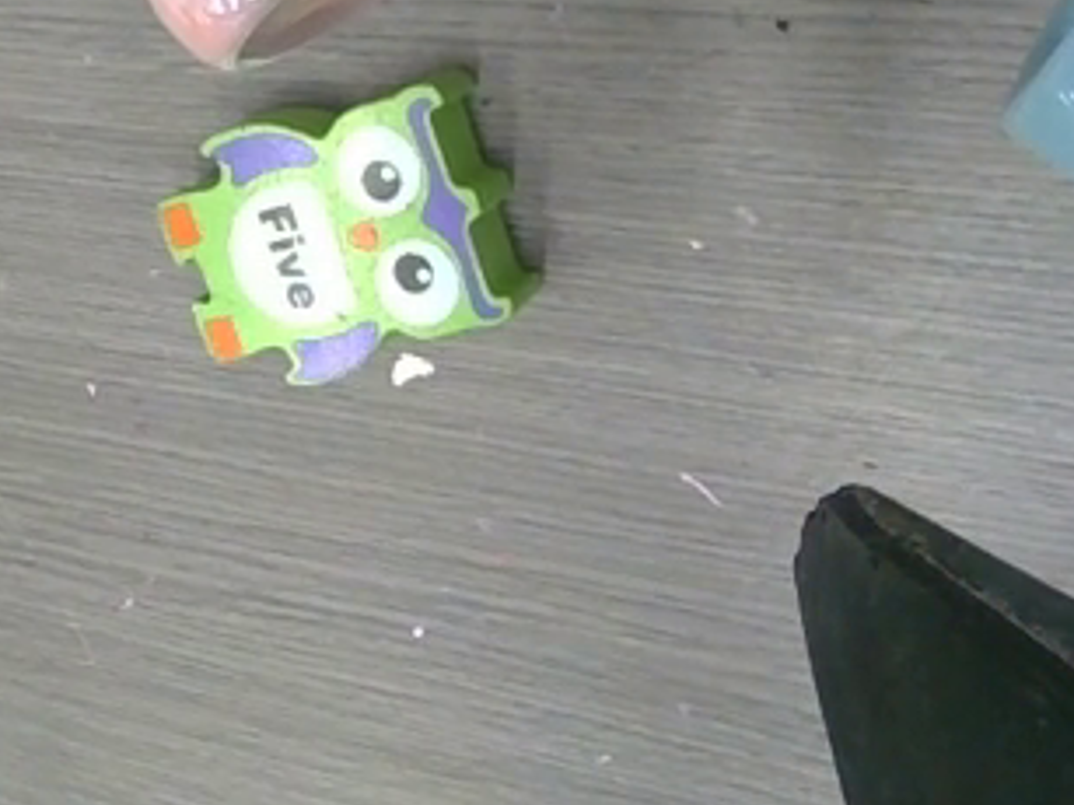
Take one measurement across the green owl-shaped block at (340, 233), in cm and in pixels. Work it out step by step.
Physical size: about 6.6 cm
Opposite edges: (205, 280), (507, 177)
Size in the image = sqrt((507 - 205)^2 + (280 - 177)^2) = 319 px
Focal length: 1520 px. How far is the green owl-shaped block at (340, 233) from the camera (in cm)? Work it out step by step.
Distance = focal length * physical size / size in the image = 1520 * 6.6 / 319 = 31.4 cm
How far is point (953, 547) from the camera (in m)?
0.122
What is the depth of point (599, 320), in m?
0.303
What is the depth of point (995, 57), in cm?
25.8
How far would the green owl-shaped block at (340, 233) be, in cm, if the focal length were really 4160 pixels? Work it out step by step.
Distance = focal length * physical size / size in the image = 4160 * 6.6 / 319 = 86.1 cm
